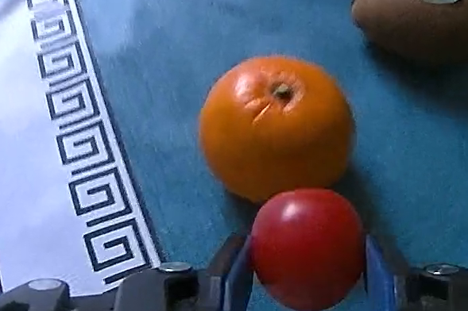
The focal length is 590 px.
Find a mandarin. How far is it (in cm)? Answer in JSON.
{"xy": [273, 125], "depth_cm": 20.6}
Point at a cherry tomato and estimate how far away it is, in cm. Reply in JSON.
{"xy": [304, 236], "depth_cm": 14.2}
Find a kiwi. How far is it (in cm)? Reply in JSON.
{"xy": [428, 15], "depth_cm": 25.8}
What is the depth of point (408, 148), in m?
0.25
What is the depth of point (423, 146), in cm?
25.6
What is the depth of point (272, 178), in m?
0.21
